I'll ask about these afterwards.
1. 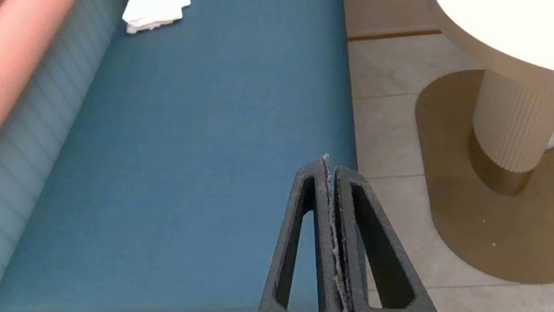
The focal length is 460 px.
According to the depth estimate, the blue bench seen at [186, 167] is seven hundred eighty millimetres from the camera.
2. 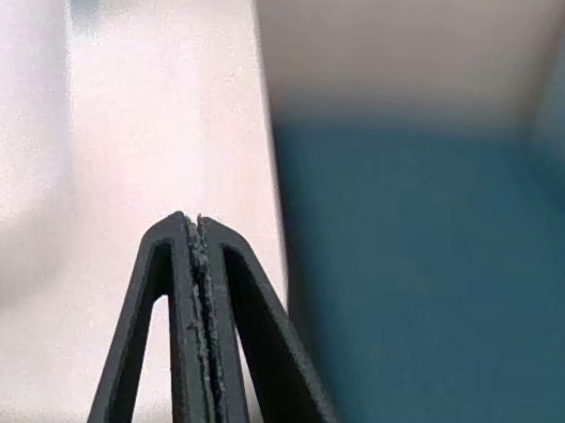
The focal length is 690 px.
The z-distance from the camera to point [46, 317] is four hundred seventy-nine millimetres.
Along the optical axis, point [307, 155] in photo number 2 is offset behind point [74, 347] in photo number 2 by eight hundred ninety-six millimetres.
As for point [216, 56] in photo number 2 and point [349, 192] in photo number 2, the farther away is point [349, 192] in photo number 2.
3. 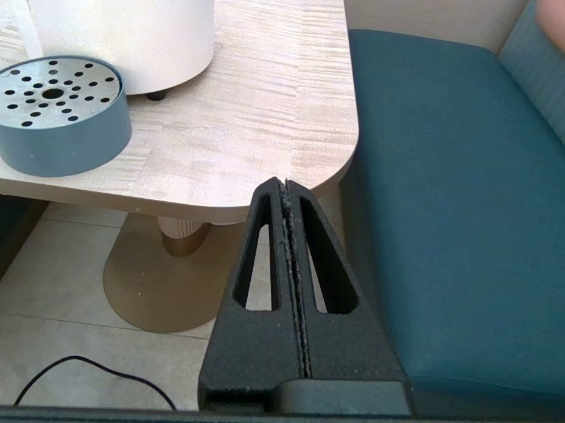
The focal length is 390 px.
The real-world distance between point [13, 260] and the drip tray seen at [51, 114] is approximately nine hundred thirty millimetres.
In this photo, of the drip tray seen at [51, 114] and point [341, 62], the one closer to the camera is the drip tray seen at [51, 114].
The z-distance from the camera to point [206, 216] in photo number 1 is seven hundred six millimetres.
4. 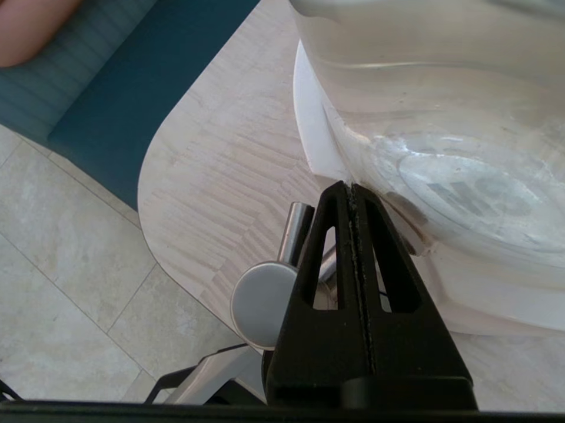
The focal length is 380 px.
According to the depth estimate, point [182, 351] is one thousand one hundred forty-nine millimetres from the camera.
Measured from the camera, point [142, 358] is one thousand one hundred ninety-three millimetres away.
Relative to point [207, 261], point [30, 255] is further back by one thousand sixty-seven millimetres.
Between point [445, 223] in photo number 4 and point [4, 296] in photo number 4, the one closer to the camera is point [445, 223] in photo number 4.
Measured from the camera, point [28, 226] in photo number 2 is four hundred sixty-eight millimetres away.
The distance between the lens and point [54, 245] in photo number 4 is one thousand four hundred sixty millimetres.
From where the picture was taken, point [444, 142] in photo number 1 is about one thousand three hundred ninety-four millimetres away.
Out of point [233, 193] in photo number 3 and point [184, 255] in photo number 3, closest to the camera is point [233, 193] in photo number 3.
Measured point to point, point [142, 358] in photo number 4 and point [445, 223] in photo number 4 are one thousand two hundred fifty millimetres apart.
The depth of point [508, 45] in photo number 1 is three hundred eighty-two millimetres.
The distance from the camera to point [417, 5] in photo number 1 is one thousand six hundred fifty-five millimetres.
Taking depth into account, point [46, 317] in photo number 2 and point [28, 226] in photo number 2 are sixty-nine millimetres apart.
